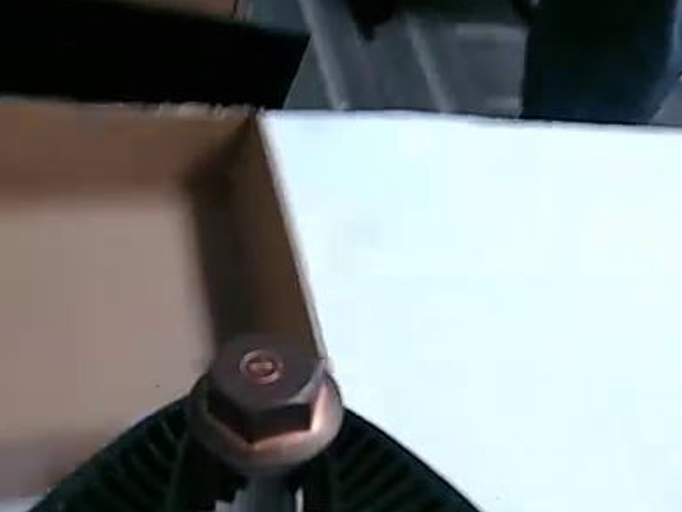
Query: Please compute the straight-line distance between pixel (661, 335) and the copper-coloured hex-head bolt located at (267, 412). Round it.
Result: 39 cm
Query: What's the z-distance of pixel (661, 335) from the camera? Round it.
Result: 45 cm
Query: Which is closest to the camera between the copper-coloured hex-head bolt located at (267, 412) and pixel (567, 327)?
Result: The copper-coloured hex-head bolt located at (267, 412)
Query: Calculate the distance from pixel (332, 167) to pixel (390, 78). Round it.
Result: 150 cm
Query: Pick the nearer of pixel (681, 393) and pixel (390, 78).
Result: Pixel (681, 393)
Query: Along the viewing direction, how far away is pixel (654, 402)? Round it.
Result: 42 cm
Query: Along the viewing direction, how far away is pixel (312, 88)? Round it.
Result: 182 cm
Query: i need the depth for pixel (332, 167)
Round it.
Result: 47 cm
